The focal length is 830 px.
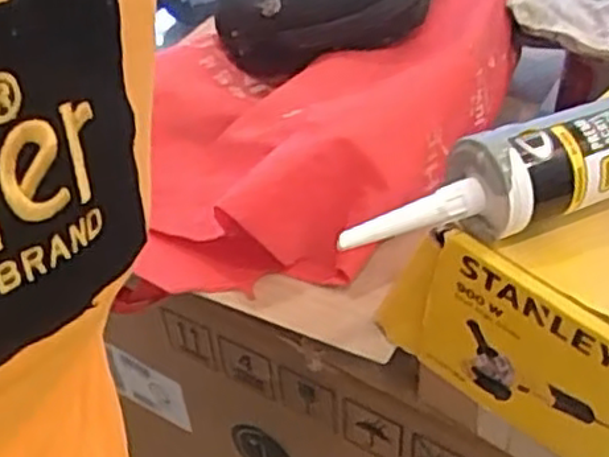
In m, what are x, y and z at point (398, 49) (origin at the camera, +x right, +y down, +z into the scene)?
(0.073, -0.135, 0.644)

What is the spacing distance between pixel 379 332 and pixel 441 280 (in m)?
0.091

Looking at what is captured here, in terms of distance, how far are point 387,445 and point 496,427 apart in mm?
130

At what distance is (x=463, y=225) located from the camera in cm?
42.2

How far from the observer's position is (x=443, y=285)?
0.438 meters

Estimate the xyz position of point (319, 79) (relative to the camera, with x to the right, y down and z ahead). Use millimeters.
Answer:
(13, -110, 639)

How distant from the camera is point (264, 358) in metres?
0.669

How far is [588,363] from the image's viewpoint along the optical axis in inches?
15.17

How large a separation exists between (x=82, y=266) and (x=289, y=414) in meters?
0.496

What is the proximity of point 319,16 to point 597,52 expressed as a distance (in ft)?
0.702

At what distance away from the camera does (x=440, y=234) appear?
1.407 feet

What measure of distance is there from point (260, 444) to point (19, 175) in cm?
59.6

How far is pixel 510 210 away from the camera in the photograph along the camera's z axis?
38.6cm

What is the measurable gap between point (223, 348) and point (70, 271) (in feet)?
1.540

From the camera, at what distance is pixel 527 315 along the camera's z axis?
0.400 m

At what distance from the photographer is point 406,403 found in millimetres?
582

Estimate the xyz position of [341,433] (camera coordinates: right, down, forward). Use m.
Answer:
(0.031, 0.171, 0.672)

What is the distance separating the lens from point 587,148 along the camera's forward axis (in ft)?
1.324
